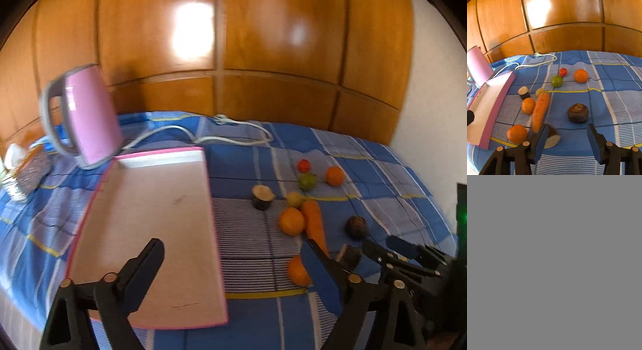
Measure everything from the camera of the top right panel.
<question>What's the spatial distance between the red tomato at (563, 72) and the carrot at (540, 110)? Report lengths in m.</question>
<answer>~0.154 metres</answer>
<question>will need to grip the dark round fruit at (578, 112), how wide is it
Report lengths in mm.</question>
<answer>~40 millimetres</answer>
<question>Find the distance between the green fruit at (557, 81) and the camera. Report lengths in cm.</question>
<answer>~24.4 centimetres</answer>
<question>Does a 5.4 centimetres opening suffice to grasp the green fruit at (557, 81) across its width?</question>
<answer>yes</answer>
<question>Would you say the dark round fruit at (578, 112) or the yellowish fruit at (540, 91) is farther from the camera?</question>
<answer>the yellowish fruit</answer>
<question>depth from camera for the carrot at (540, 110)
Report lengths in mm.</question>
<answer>~183 millimetres</answer>
